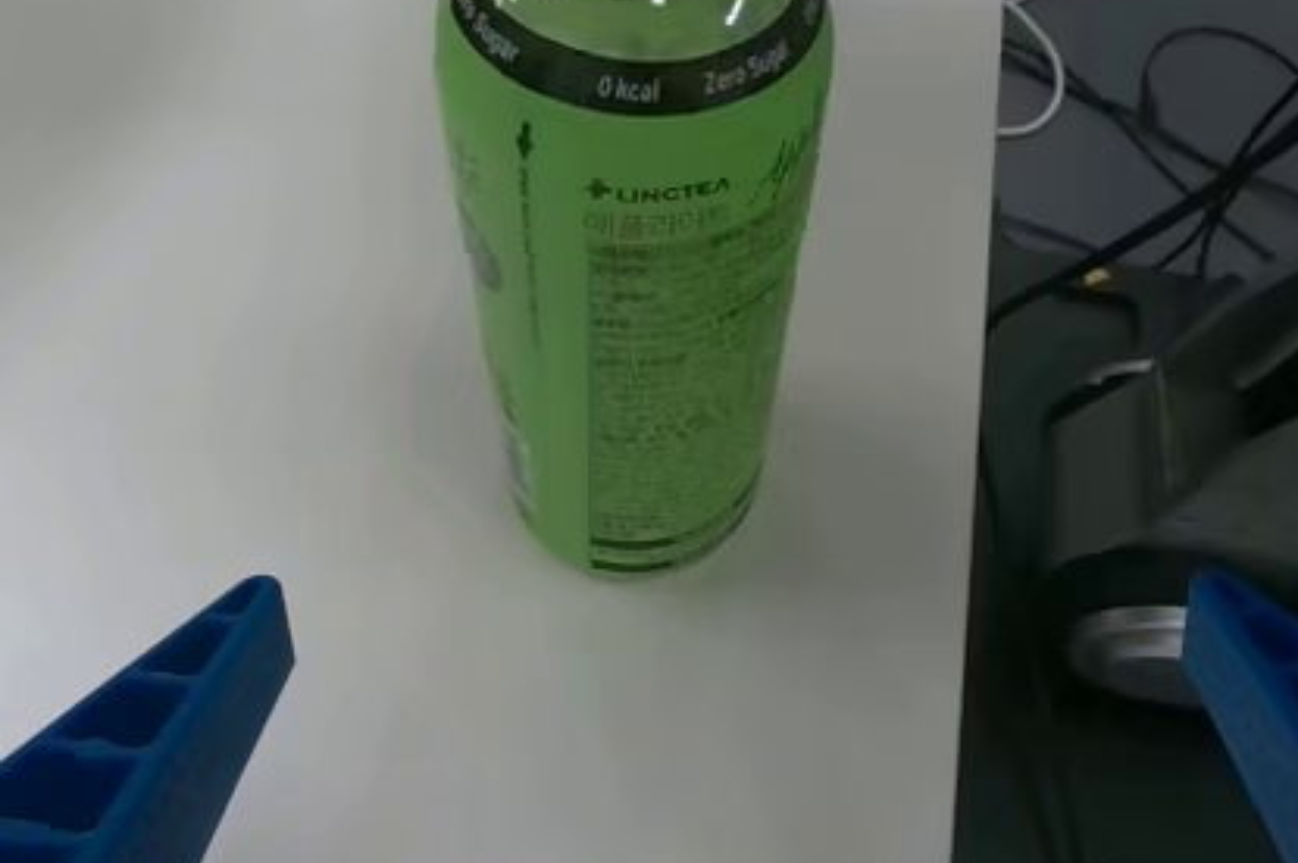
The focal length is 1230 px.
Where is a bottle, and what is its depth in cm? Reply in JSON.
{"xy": [633, 89], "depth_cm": 17.0}
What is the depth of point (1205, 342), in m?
0.71
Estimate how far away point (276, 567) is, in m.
0.29
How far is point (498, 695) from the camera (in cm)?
28.1
